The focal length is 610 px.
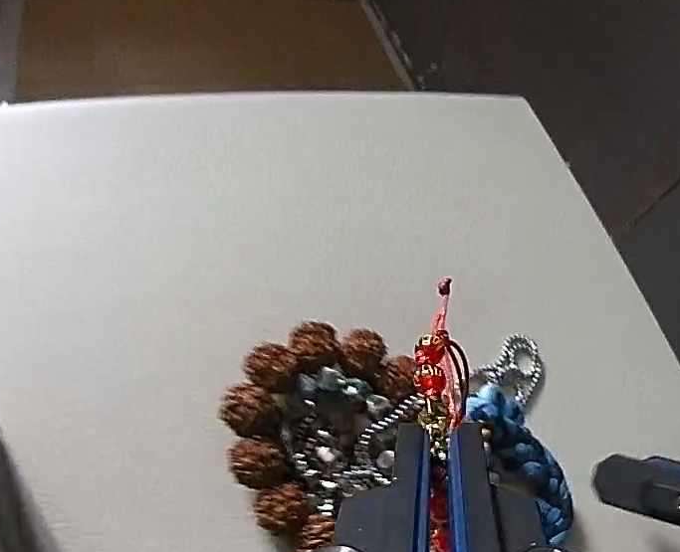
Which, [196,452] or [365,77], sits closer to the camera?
[196,452]

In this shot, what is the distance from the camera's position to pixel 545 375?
272mm

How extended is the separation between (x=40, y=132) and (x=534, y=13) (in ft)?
2.525

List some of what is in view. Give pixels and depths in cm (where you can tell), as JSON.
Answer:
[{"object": "brown bead bracelet", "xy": [272, 448]}, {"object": "silver ball chain", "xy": [521, 363]}, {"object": "red cord bracelet", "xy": [433, 378]}, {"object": "blue braided bracelet", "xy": [536, 467]}, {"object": "white table", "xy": [83, 229], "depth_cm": 23.8}]

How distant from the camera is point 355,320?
25.8 cm

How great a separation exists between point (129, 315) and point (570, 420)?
19.7 centimetres

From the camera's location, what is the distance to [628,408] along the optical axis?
0.903ft

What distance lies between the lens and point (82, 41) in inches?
35.69

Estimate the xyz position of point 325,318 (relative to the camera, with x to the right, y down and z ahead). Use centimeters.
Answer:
(-0.6, 1.8, 25.3)

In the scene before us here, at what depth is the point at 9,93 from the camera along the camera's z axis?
808mm

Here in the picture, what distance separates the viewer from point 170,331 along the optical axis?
229 millimetres

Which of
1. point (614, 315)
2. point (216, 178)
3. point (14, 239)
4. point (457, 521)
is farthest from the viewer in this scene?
point (614, 315)

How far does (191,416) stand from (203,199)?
9.9cm

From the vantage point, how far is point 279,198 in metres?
0.280

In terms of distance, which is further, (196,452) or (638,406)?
(638,406)

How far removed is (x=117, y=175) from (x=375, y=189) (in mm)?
125

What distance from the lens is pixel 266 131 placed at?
11.78 inches

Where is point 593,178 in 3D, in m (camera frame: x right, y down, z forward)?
(0.335, -0.132, 0.759)
